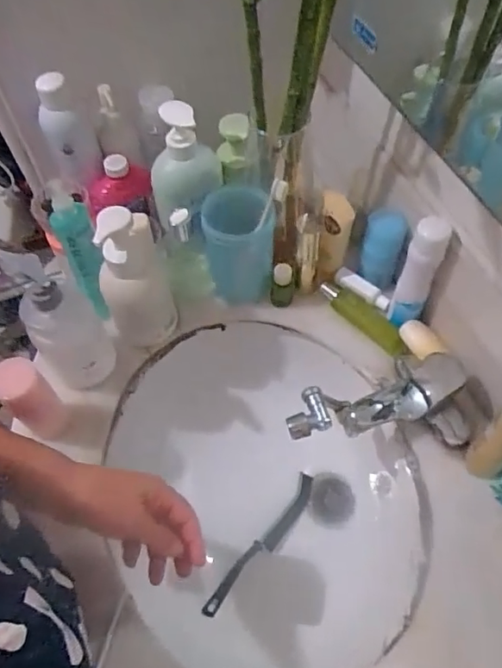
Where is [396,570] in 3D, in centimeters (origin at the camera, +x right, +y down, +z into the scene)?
(18.0, 29.2, 65.8)

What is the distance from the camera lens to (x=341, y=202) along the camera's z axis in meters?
0.617

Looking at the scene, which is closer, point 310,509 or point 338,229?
point 338,229

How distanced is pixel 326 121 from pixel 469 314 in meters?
0.385

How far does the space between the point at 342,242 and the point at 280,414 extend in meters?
0.266

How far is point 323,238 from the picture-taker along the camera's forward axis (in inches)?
25.87

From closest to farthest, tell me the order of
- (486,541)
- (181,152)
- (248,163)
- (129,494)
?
(129,494)
(486,541)
(181,152)
(248,163)

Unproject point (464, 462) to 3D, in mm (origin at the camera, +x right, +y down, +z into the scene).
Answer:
(236, 142, 586)

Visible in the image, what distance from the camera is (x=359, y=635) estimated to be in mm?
601

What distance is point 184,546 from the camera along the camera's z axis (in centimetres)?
47.8

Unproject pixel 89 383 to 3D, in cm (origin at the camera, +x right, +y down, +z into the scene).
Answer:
(-19.4, 6.0, 63.5)

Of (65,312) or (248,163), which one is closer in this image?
(65,312)

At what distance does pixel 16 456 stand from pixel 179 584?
0.976 ft

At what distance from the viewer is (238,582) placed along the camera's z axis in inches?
25.48

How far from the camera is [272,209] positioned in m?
0.616

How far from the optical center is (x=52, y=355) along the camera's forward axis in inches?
23.42

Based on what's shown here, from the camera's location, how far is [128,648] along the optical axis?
50.2cm

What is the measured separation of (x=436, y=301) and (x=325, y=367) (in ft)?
0.645

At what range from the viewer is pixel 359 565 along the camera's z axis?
674 millimetres

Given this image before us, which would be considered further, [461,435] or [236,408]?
[236,408]

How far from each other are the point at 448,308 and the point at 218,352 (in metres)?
0.318

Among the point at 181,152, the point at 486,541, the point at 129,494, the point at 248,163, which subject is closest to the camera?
the point at 129,494

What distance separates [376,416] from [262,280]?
0.225 metres
